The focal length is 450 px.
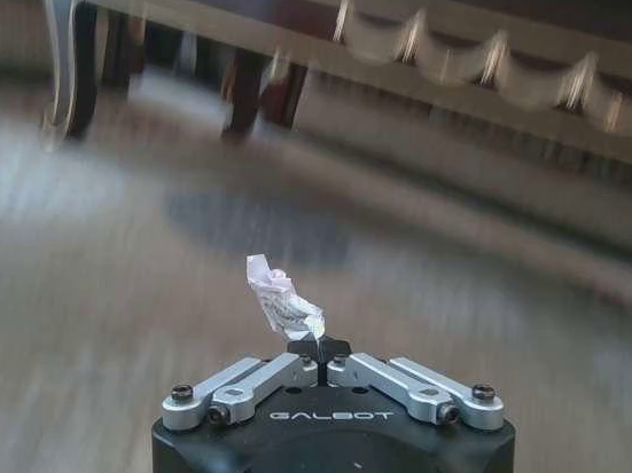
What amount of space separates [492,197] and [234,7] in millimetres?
1303

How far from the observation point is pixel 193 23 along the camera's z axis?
753mm

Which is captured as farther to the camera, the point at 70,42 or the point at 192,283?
the point at 70,42

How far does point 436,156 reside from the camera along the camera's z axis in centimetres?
176.5

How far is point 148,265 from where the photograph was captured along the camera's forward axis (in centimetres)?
60.5

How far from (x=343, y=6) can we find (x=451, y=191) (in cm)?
123.6

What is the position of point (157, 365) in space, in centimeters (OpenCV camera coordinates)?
(-15.5, 12.7, 43.0)

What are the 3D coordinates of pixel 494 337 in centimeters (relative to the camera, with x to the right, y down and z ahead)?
(28.3, 16.1, 72.2)

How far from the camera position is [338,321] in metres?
0.620

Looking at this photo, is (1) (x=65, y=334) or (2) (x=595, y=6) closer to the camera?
(1) (x=65, y=334)

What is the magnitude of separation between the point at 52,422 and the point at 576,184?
1743mm

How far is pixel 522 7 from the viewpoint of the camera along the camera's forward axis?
0.567 metres

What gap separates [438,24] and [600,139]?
253 millimetres

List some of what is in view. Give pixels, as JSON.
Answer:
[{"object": "white paper scrap", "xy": [281, 298]}]

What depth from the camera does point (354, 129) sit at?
1.848m

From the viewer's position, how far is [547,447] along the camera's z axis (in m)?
0.497

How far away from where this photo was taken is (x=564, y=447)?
1.662 ft

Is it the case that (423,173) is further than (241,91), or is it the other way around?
(423,173)
